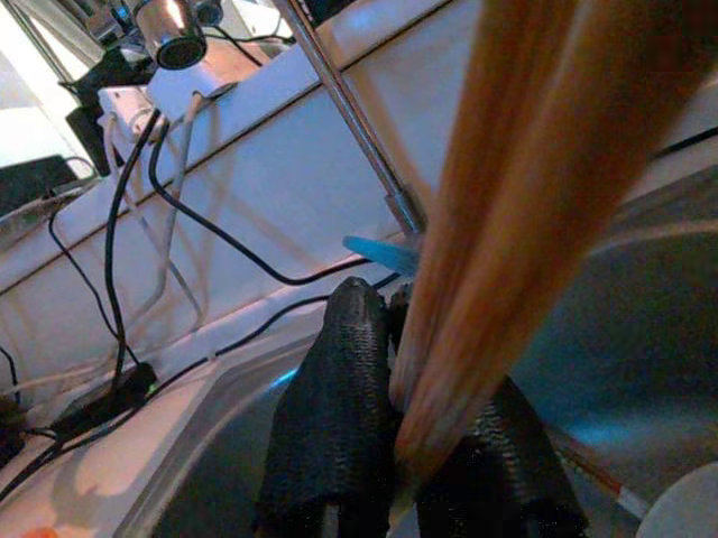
<question>Taking 70 cm as the threshold, is the spot at (127, 151) beyond it from the camera? Return a boolean.</question>
<answer>false</answer>
<question>The spot at (281, 435) or the spot at (116, 116), farther from camera? Answer in a sentence.</question>
<answer>Of the spot at (281, 435) and the spot at (116, 116), the more distant from the viewpoint is the spot at (116, 116).</answer>
<question>Is the spot at (90, 209) nearer the camera than the spot at (397, 309) is? Return a boolean.</question>
<answer>false</answer>
<question>How far is the spot at (166, 128) from me, looking through this camera? Answer in a sentence.</question>
<answer>The spot at (166, 128) appears at a camera distance of 42.1 cm.</answer>
<question>Compute the depth of the spot at (448, 463) in camera coordinates. Answer in a sentence.</question>
<answer>The spot at (448, 463) lies at roughly 6.2 cm from the camera.</answer>
